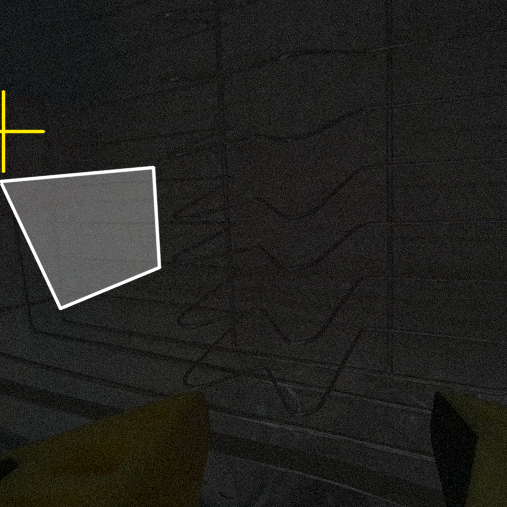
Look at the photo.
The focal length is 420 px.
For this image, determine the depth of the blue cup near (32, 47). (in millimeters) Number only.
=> 284
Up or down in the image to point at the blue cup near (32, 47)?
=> up
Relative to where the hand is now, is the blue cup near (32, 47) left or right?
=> left
